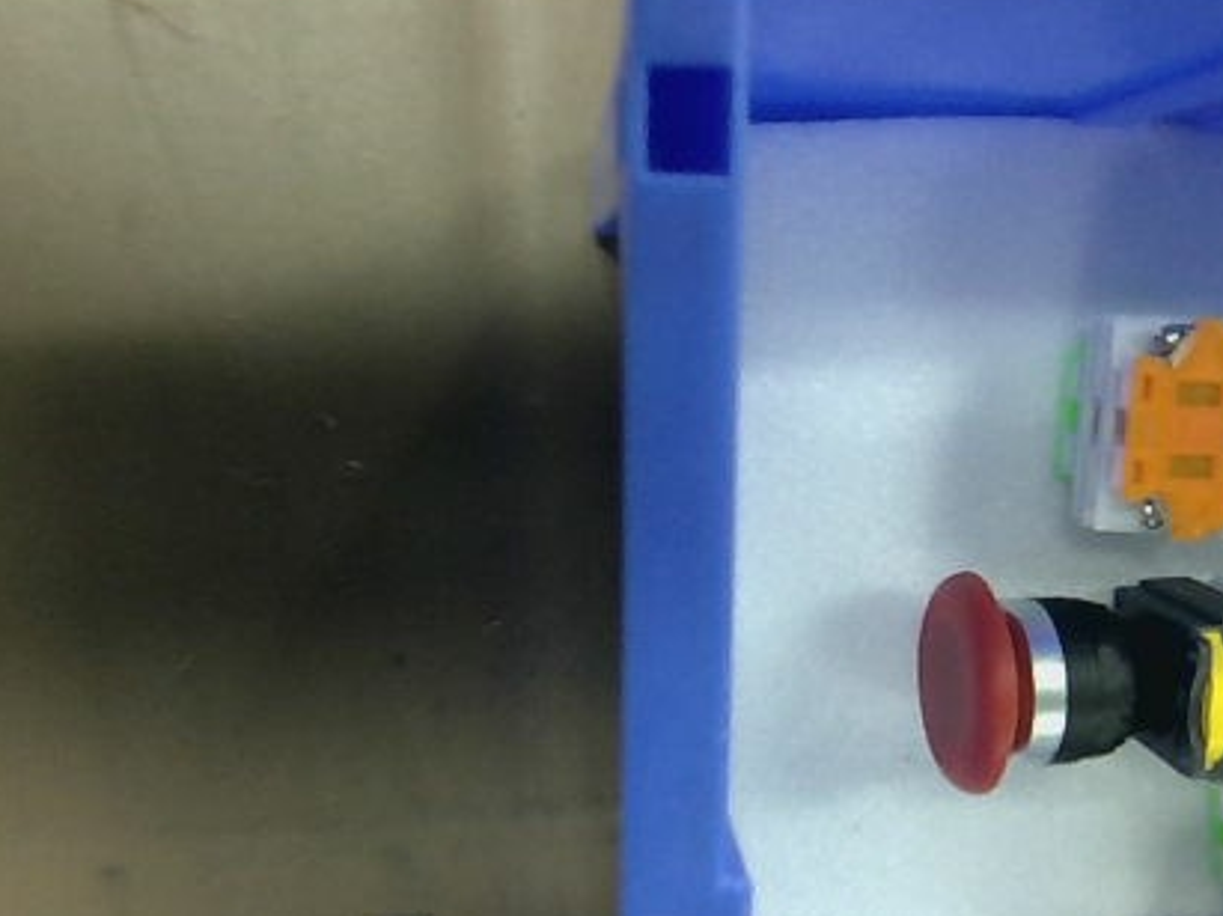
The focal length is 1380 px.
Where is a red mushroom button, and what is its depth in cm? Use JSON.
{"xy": [977, 685], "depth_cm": 24.7}
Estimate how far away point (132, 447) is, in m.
0.27
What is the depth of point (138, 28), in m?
0.26
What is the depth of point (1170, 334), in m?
0.25
